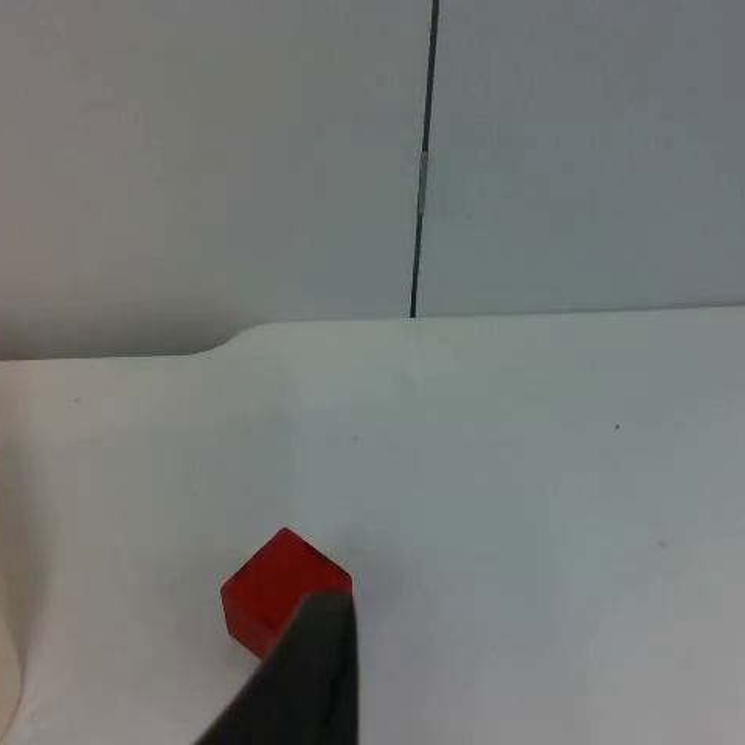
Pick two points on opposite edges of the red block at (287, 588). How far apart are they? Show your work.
Actual size ~ 6.7 cm
Edges: (235, 639), (322, 554)
Size in the image = sqrt((322 - 235)**2 + (639 - 554)**2) = 122 px
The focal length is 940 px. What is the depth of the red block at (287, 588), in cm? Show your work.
Distance = focal length * actual size / size in the image = 940 * 6.7 / 122 = 51.6 cm
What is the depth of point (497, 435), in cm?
62.8
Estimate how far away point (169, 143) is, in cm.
56.0
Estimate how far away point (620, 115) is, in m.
0.57
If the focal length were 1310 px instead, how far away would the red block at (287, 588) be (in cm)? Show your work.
Distance = focal length * actual size / size in the image = 1310 * 6.7 / 122 = 71.9 cm
